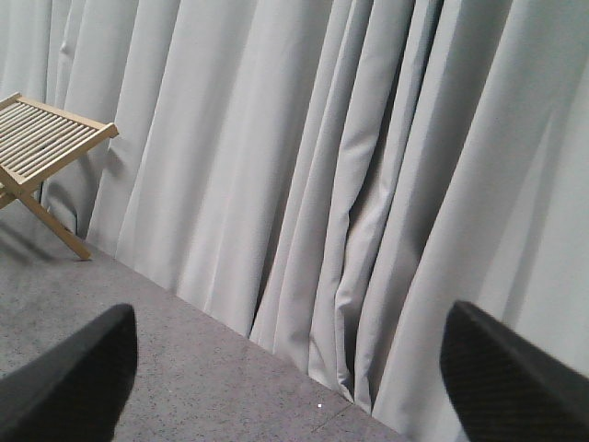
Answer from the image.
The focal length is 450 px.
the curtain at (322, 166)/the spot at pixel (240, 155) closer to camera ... The curtain at (322, 166)
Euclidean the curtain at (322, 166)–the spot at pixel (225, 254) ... 24 centimetres
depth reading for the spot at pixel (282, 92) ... 70 centimetres
